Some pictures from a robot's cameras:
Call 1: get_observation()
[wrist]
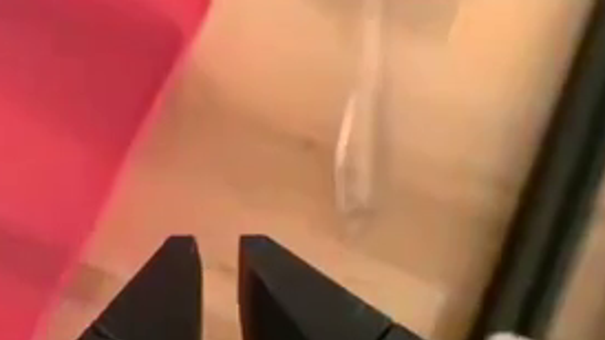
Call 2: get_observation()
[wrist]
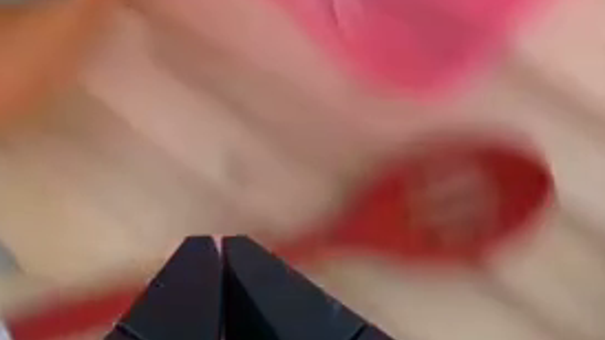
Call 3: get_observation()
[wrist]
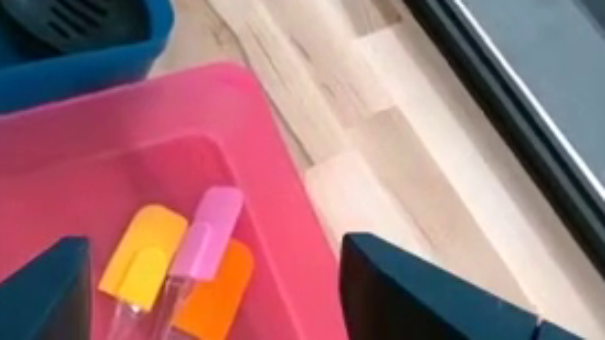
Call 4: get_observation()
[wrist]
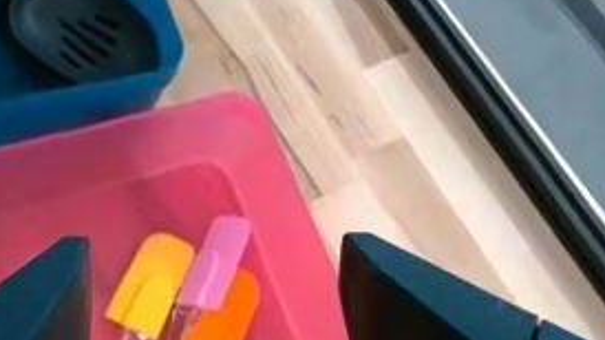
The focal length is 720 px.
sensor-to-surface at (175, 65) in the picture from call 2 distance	341 millimetres.
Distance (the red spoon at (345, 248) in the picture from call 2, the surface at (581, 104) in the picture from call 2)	123 millimetres.
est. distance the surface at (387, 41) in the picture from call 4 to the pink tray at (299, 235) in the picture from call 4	195 millimetres.
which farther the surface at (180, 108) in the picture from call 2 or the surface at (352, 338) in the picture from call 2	The surface at (180, 108) in the picture from call 2.
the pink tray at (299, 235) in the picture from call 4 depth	394 millimetres.
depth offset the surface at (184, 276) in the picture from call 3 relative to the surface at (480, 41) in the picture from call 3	-119 millimetres.
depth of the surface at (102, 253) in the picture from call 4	406 millimetres.
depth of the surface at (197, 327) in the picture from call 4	393 millimetres.
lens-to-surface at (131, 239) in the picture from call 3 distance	398 millimetres.
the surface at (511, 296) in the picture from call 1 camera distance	281 millimetres.
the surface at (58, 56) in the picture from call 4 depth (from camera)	415 millimetres.
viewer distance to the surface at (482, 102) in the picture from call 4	513 millimetres.
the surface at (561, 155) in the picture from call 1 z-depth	288 millimetres.
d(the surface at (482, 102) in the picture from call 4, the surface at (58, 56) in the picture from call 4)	283 millimetres.
